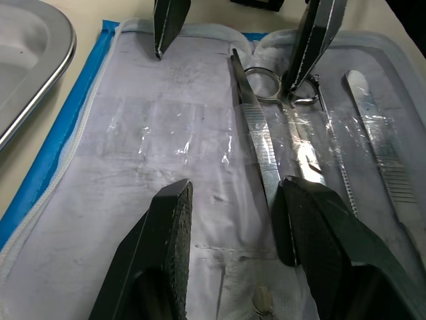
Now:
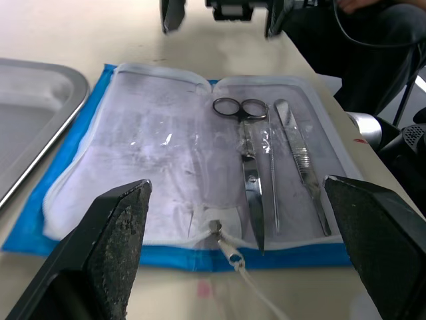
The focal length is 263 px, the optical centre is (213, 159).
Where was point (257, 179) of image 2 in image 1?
hidden
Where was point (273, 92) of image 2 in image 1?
[340, 58]
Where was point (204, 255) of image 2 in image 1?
out of view
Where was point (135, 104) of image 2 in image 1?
[141, 83]
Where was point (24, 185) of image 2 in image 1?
out of view
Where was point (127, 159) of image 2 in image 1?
[127, 177]
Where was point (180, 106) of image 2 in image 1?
[205, 85]
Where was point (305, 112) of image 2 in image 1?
[392, 91]
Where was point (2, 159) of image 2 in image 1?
out of view
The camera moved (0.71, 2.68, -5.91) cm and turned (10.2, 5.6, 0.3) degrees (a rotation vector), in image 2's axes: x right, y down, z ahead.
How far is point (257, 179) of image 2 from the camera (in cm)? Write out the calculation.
In image 1: hidden, so can't triangulate
Estimated depth: about 15.8 cm
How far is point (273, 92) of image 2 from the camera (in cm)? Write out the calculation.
In image 1: (340, 58)
Lens distortion: small
With the camera's turn undone = (340, 58) rotated by (-10.2, -5.6, -0.3) degrees = (304, 111)
Disparity in x = 304 - 273 = 31 px
Pixels from centre = 304 - 213 = 91 px
Depth = (focal length * move right - pixels from centre * move ahead) / disparity = (263 * 0.71 - 91 * (-5.91)) / 31 = (186.73 - (-537.81)) / 31 = 724.54 / 31 = 23.4 cm
